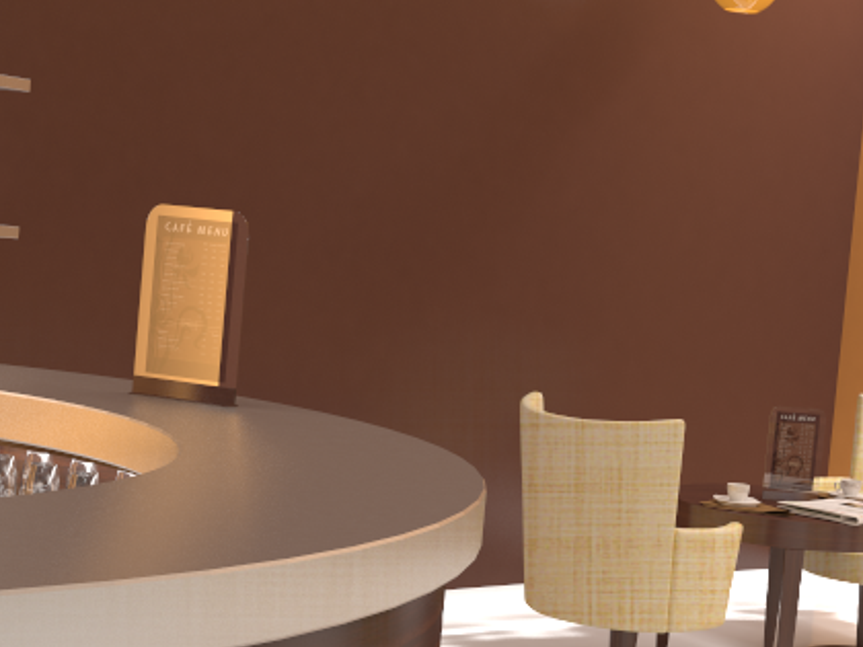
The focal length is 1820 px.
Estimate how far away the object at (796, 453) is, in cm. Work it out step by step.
Edges: (799, 409), (789, 493)
Actual size ≈ 30.0 cm
Apparent size = √((799 − 789)² + (493 − 409)²) = 85 px
Depth = focal length × actual size ÷ apparent size = 1820 × 30.0 ÷ 85 = 642.4 cm
